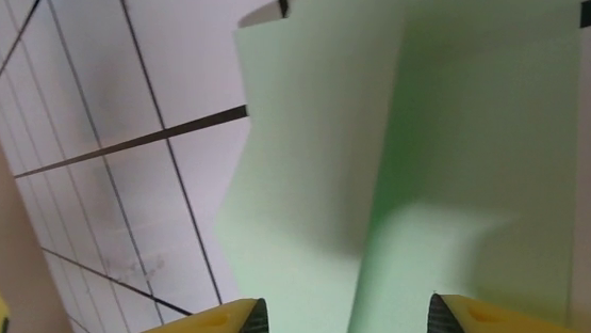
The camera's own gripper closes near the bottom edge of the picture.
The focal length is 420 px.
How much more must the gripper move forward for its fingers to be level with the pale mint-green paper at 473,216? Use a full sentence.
The approach-axis offset between the TCP and the pale mint-green paper at 473,216 is 0.9 centimeters.
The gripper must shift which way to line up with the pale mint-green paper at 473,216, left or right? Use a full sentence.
Aligning the TCP with the pale mint-green paper at 473,216 requires a shift to the right.
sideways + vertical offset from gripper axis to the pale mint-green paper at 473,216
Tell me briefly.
Shift 2.7 centimeters right and 2.1 centimeters up.
